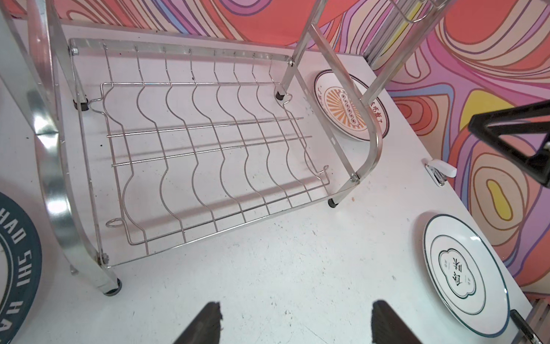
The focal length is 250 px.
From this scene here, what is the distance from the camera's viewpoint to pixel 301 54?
42.4cm

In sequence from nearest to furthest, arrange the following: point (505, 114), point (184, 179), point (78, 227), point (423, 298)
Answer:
point (78, 227)
point (505, 114)
point (184, 179)
point (423, 298)

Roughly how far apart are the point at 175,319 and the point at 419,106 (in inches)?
28.83

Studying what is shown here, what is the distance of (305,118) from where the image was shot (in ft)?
1.643

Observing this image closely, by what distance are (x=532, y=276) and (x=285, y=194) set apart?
1.975ft

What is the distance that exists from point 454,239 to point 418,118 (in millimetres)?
353

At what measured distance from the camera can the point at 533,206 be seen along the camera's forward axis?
48.5 cm

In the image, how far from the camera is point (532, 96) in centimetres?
46.5

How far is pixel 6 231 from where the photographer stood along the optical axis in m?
0.252

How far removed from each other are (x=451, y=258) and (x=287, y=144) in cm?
37.3

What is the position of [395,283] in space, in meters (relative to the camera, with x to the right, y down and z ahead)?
(0.196, 0.168, 0.383)

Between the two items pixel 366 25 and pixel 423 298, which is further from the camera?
pixel 366 25

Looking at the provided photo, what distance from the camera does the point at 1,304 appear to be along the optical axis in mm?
231

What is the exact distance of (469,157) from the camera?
58.3cm

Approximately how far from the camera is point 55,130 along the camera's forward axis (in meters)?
0.172

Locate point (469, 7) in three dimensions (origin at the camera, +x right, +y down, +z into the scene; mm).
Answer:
(454, -357, 542)

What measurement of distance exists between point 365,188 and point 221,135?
0.908 ft

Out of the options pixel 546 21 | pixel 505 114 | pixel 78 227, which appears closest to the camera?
pixel 78 227

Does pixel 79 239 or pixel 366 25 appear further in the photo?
pixel 366 25

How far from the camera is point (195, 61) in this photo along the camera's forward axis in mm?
472

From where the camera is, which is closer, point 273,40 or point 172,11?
point 172,11

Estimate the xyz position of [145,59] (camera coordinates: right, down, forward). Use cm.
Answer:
(-21.2, -17.4, 43.5)

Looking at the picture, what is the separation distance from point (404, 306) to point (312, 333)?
6.48 inches
